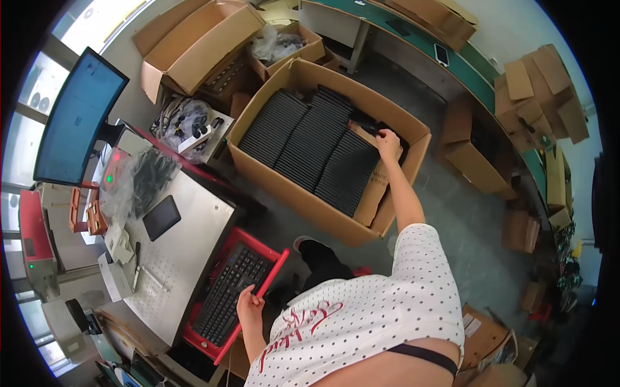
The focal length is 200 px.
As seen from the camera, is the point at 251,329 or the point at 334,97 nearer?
the point at 251,329

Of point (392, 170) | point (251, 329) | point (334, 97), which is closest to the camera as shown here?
point (251, 329)

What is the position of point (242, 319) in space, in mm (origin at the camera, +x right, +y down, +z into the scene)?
(-145, 272, 381)

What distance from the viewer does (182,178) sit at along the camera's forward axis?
1.687 ft

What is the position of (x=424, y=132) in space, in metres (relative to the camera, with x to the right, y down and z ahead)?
(0.449, -0.261, 0.617)

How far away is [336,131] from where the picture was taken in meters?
0.701

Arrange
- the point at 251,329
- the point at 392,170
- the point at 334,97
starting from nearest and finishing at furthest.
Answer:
the point at 251,329 < the point at 392,170 < the point at 334,97

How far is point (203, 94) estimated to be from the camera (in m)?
0.953

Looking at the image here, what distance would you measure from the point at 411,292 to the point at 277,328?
0.344 m

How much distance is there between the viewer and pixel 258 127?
705mm

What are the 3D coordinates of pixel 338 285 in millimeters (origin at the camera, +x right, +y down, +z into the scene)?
(66, 167, 363)

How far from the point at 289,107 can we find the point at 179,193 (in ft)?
1.666

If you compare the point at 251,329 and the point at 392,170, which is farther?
the point at 392,170

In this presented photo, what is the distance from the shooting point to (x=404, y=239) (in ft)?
1.016

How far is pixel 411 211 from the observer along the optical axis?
36.8 centimetres

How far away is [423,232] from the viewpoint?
0.291 metres

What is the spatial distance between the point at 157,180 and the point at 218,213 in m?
0.230

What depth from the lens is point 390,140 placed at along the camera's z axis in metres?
0.487

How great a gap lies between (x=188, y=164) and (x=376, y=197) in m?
0.862

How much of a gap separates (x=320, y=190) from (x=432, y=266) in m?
0.514

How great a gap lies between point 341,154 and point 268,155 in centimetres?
26.8

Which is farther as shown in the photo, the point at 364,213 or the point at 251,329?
the point at 364,213

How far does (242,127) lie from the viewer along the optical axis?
67.5 centimetres
